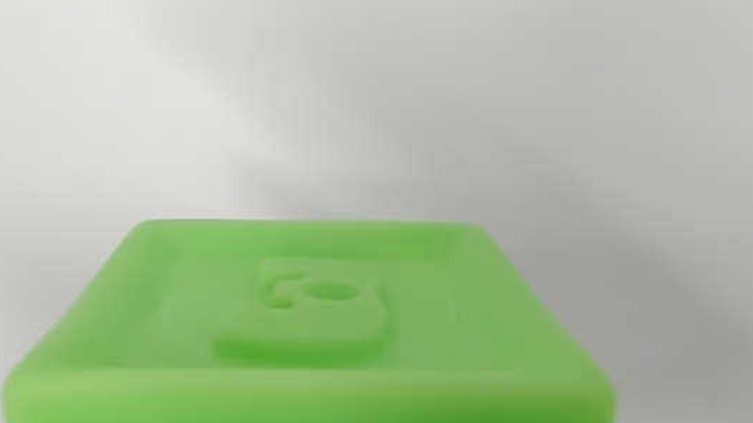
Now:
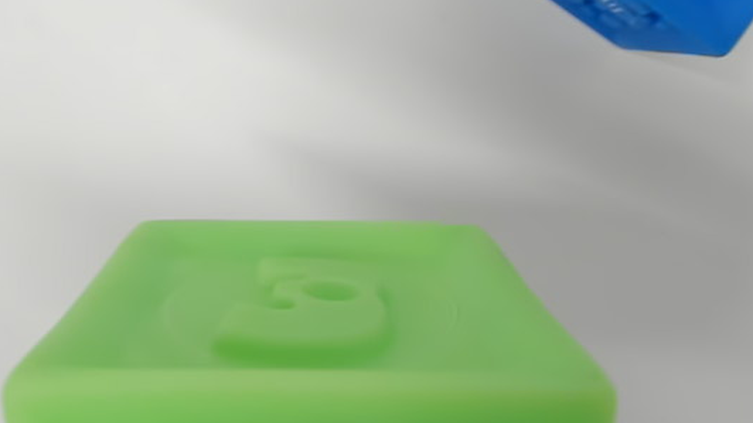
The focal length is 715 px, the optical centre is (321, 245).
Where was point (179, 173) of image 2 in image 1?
[327, 34]
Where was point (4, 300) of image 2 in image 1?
[83, 141]
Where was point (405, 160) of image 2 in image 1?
[587, 80]
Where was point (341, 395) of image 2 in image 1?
moved
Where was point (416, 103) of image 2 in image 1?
[620, 16]
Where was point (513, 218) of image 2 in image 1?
[685, 175]
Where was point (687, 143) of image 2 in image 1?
out of view
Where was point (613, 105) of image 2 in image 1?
out of view
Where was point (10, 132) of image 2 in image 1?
out of view
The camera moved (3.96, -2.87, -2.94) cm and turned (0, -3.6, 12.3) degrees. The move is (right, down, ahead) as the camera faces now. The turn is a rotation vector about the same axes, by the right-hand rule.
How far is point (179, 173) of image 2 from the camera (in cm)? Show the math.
In image 1: (327, 34)
Lens distortion: small
Without the rotation = (327, 34) rotated by (0, 3.6, -12.3) degrees = (326, 33)
Shift in x = 326 - 179 = 147 px
Pixels from centre = 326 - 321 = 5 px
Depth = (focal length × move right - pixels from centre × move ahead) / shift = (715 × 3.96 - 5 × (-2.94)) / 147 = (2831.4 - (-14.7)) / 147 = 2846.1 / 147 = 19.4 cm
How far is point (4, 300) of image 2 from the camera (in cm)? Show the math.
In image 1: (83, 141)
Lens distortion: small
Without the rotation = (83, 141) rotated by (0, 3.6, -12.3) degrees = (115, 190)
Shift in x = 115 - 4 = 111 px
Pixels from centre = 115 - 321 = -206 px
Depth = (focal length × move right - pixels from centre × move ahead) / shift = (715 × 3.96 - (-206) × (-2.94)) / 111 = (2831.4 - 605.64) / 111 = 2225.76 / 111 = 20.1 cm
